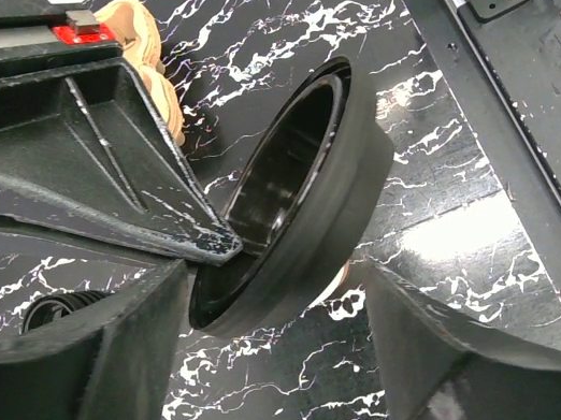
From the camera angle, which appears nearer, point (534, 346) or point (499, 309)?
point (534, 346)

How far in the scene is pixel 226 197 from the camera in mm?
501

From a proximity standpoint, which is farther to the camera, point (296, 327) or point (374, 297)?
point (296, 327)

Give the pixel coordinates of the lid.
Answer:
(302, 194)

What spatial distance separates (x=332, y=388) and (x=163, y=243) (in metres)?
0.343

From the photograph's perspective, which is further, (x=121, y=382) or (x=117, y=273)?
(x=117, y=273)

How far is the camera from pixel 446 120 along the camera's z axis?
0.430 m

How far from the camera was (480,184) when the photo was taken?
407 mm

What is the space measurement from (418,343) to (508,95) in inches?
15.64

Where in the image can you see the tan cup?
[340, 277]

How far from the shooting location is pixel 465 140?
1.377 feet

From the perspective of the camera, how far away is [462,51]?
1.452 feet

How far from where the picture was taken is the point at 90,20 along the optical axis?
0.142 m

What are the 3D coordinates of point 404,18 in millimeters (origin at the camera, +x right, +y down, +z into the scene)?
(137, -212, 465)

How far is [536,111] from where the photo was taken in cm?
40.0

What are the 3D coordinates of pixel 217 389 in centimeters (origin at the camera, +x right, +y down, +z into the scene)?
(-7.0, 20.1, 46.2)

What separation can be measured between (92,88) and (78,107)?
13mm

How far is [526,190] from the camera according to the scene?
0.396 metres

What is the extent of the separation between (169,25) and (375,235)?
1.332 ft
